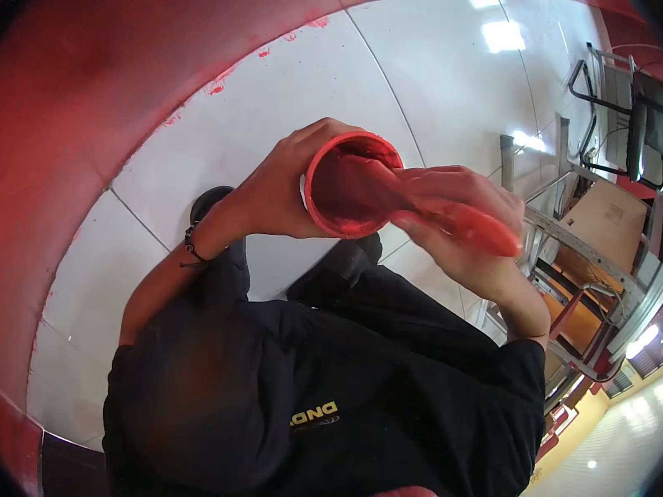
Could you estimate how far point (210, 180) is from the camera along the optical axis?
43.9 centimetres

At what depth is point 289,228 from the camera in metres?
0.228

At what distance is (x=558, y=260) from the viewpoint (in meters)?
0.972

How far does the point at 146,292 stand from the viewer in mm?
238

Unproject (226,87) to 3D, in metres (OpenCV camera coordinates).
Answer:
(-0.190, -0.295, 0.367)

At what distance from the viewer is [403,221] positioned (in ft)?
0.502

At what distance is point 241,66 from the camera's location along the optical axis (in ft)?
1.164

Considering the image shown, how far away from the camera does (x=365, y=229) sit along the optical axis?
0.223m

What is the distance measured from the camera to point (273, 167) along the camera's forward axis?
21.4cm

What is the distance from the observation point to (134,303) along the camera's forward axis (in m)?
0.242
